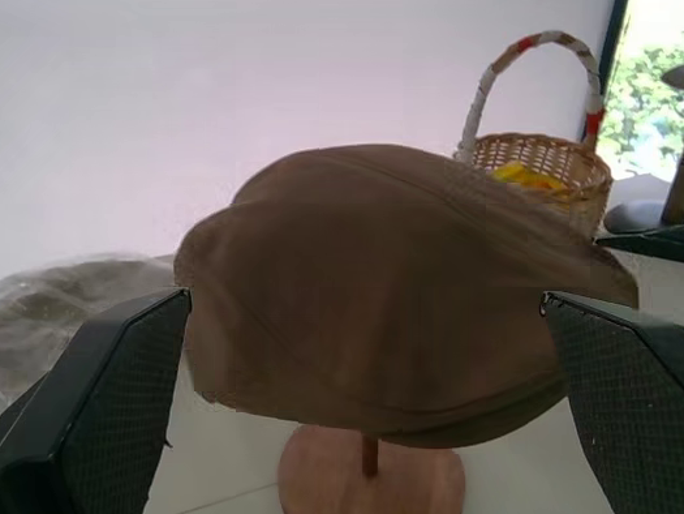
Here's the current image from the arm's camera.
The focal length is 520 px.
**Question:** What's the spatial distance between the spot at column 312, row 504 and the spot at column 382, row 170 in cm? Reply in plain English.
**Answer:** It comes to 25 centimetres.

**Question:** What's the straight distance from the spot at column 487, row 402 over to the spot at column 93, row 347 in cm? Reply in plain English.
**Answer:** About 14 centimetres apart.

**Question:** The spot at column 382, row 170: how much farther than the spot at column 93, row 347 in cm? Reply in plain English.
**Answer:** Looks like 18 centimetres.

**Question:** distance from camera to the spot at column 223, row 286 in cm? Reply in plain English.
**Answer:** It's 22 centimetres away.

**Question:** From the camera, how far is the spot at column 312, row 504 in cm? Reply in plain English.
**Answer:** 36 centimetres, roughly.

